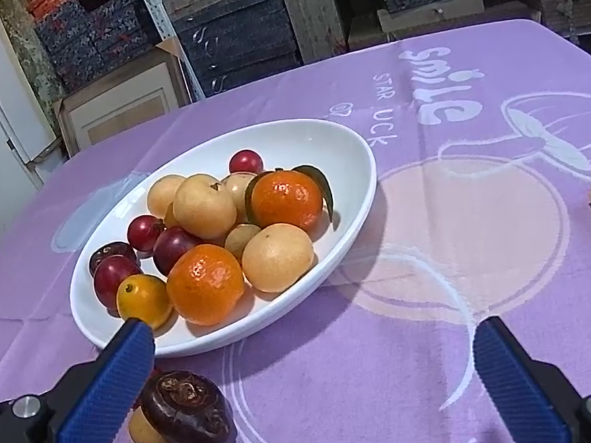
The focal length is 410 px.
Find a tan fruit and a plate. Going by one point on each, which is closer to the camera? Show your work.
Tan fruit: at (280, 254), depth ≈ 23.2 cm
Plate: at (331, 146), depth ≈ 33.1 cm
Comparison: 23.2 < 33.1
Closer: tan fruit
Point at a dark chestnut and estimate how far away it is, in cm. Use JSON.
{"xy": [185, 406], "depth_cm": 17.2}
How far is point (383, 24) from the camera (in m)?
1.185
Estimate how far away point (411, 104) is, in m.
0.407
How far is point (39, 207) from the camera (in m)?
0.605
